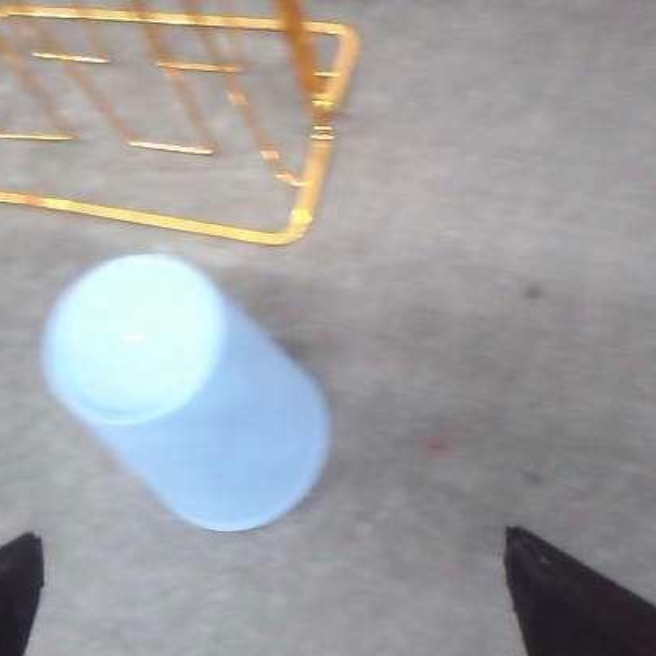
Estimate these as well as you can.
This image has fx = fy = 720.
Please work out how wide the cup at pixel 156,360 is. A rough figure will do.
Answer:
The cup at pixel 156,360: about 6 cm.
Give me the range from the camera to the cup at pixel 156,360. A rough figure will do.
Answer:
Close to 21 cm.
